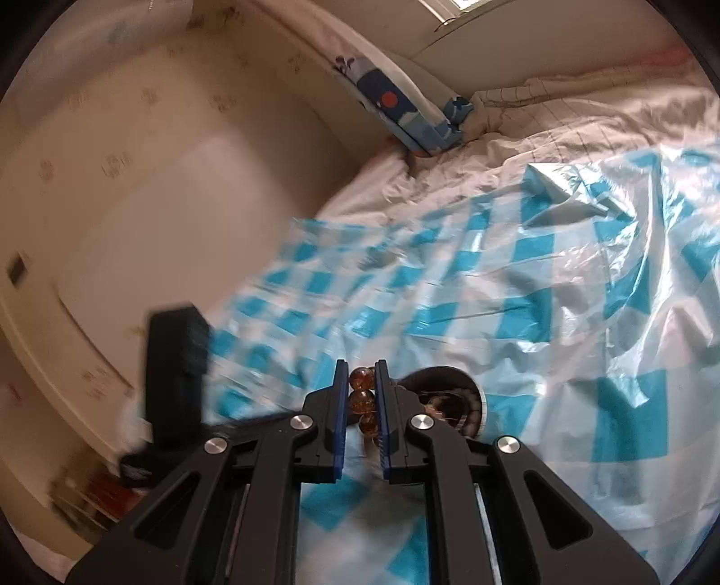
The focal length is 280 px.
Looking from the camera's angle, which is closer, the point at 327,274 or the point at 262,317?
the point at 262,317

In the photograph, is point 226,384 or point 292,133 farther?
point 292,133

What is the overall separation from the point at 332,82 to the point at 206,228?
0.837 meters

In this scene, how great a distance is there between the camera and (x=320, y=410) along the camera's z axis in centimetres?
8.5

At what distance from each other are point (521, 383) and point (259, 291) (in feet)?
1.851

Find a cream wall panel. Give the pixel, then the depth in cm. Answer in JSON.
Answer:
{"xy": [149, 216], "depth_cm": 68.0}

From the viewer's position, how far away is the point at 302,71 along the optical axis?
0.945 m

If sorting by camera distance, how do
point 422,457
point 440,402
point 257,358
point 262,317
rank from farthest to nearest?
point 262,317, point 257,358, point 440,402, point 422,457

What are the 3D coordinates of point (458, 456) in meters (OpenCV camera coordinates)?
(0.025, 0.040, 0.061)

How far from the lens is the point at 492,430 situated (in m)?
0.168

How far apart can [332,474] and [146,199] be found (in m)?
1.017

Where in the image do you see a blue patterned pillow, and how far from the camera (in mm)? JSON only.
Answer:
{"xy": [396, 107], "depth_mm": 721}

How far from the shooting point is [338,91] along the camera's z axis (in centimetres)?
95.8

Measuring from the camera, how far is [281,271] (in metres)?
0.640

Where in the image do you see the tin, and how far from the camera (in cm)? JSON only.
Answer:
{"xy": [478, 398], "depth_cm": 17.1}

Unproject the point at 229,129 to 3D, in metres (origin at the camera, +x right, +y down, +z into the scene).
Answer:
(-0.533, -0.695, 0.860)

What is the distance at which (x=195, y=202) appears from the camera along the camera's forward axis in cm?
78.7

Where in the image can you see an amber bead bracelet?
(361, 400)

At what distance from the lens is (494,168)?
0.549m

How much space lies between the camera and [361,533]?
0.523ft

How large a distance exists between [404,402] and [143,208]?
0.997m
